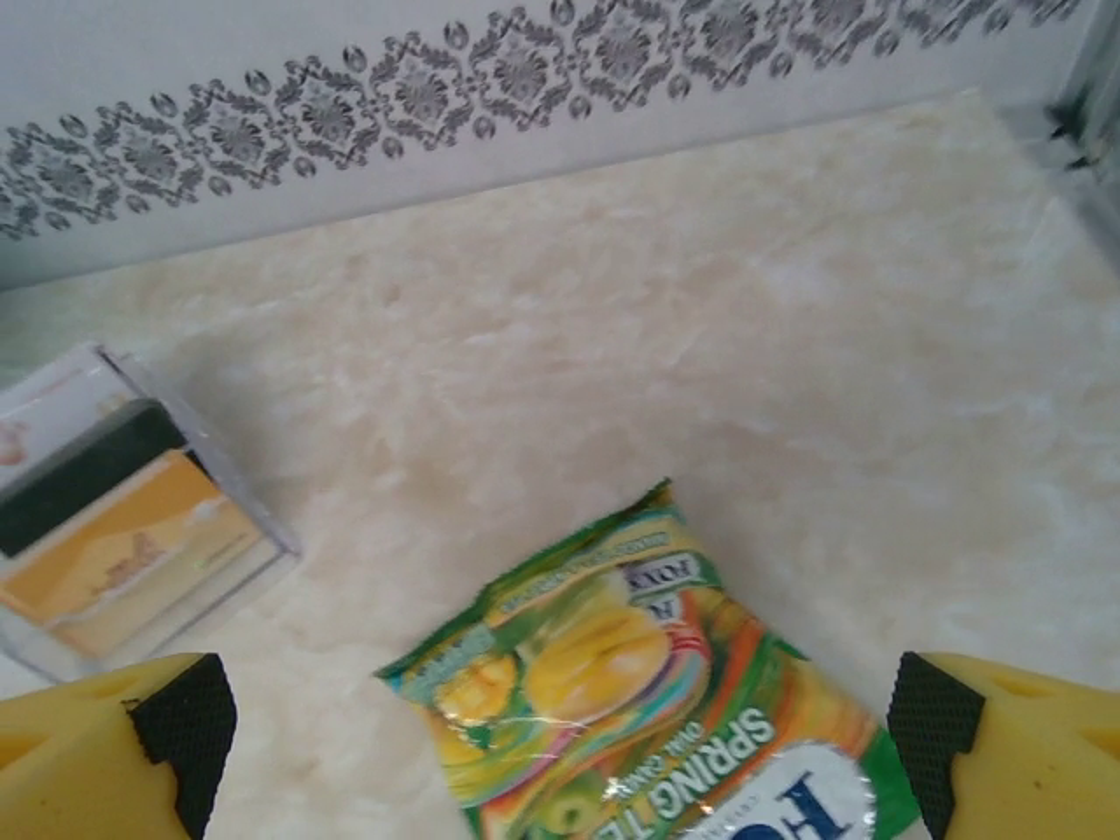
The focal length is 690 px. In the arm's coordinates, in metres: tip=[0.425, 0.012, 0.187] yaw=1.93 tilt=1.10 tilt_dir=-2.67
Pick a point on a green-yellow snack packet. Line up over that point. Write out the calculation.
Green-yellow snack packet: pixel (648, 699)
Going straight down, the gripper lands at: (664, 821)
Offset right in the picture ≈ -0.002 m
Offset up in the picture ≈ 0.036 m
Picture right, in the arm's axes = (cos(yaw), sin(yaw)) = (cos(1.93), sin(1.93)) = (-0.352, 0.936)
Picture up, in the arm's axes = (-sin(yaw), cos(yaw)) = (-0.936, -0.352)
Move = offset right * picture right + offset up * picture up = -0.002 * (-0.352, 0.936) + 0.036 * (-0.936, -0.352) = (-0.033, -0.015) m
Target = tip + move = (0.425, 0.012) + (-0.033, -0.015) = (0.392, -0.003) m
Distance to move = sqrt((-0.033)^2 + (-0.015)^2) = 0.036 m
Lined up before moving (within 0.02 m)? 0.036 >= 0.02, so no
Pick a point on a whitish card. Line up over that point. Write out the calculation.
Whitish card: pixel (56, 406)
Going straight down, the gripper lands at: (664, 821)
Offset right in the picture ≈ -0.258 m
Offset up in the picture ≈ 0.169 m
Picture right, in the arm's axes = (cos(yaw), sin(yaw)) = (cos(1.93), sin(1.93)) = (-0.352, 0.936)
Picture up, in the arm's axes = (-sin(yaw), cos(yaw)) = (-0.936, -0.352)
Move = offset right * picture right + offset up * picture up = -0.258 * (-0.352, 0.936) + 0.169 * (-0.936, -0.352) = (-0.067, -0.301) m
Target = tip + move = (0.425, 0.012) + (-0.067, -0.301) = (0.358, -0.289) m
Distance to move = sqrt((-0.067)^2 + (-0.301)^2) = 0.308 m
Lined up before moving (within 0.02 m)? 0.308 >= 0.02, so no
